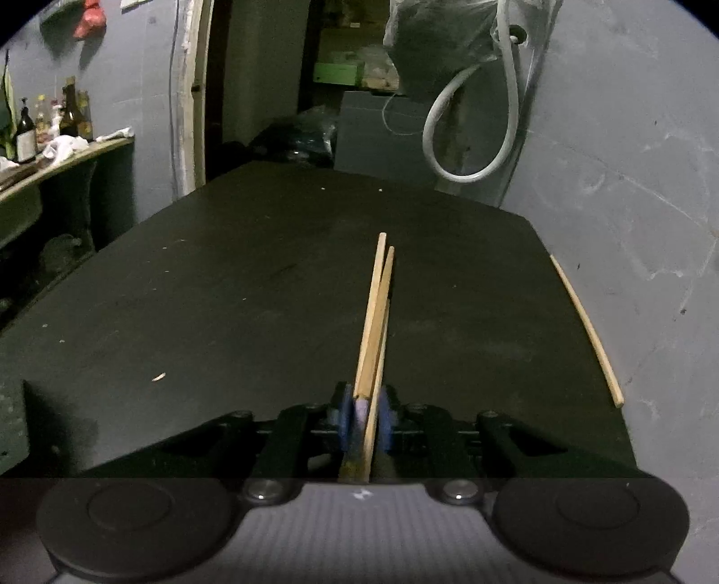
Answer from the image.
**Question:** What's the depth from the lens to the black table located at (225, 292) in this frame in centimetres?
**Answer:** 23.2 cm.

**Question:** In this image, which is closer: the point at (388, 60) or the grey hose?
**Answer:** The grey hose.

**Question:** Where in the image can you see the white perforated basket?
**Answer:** Not in frame.

